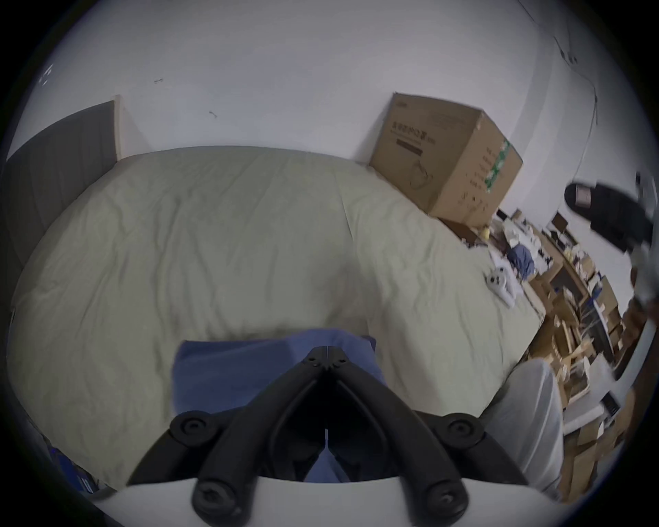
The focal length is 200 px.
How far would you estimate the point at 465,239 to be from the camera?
655mm

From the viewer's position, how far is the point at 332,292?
0.298 m

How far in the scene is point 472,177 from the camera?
0.610 metres

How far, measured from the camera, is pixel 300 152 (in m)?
0.900

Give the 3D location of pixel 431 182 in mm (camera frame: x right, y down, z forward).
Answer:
(416, -339, 688)

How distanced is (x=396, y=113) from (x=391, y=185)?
1.516ft

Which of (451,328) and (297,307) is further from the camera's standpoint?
(451,328)

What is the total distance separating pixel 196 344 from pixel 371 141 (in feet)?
4.102

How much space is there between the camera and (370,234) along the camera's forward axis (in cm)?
45.7

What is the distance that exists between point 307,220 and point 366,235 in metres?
0.142

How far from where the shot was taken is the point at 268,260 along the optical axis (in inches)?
12.22

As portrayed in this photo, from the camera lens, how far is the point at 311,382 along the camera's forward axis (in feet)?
0.242

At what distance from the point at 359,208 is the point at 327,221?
0.150 meters

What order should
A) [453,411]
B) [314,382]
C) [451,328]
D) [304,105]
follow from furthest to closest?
[304,105] → [451,328] → [453,411] → [314,382]

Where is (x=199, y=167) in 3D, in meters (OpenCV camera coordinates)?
(-0.454, -0.340, 0.529)

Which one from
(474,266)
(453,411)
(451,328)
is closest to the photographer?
(453,411)

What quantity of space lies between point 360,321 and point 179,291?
0.266m

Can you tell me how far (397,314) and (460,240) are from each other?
539 millimetres

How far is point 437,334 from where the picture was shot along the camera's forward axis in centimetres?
28.9

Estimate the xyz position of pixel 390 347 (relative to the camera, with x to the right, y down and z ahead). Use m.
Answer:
(0.086, 0.118, 0.252)

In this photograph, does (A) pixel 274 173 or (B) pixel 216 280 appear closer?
(B) pixel 216 280

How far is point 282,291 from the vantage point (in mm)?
275

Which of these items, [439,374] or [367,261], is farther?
[367,261]
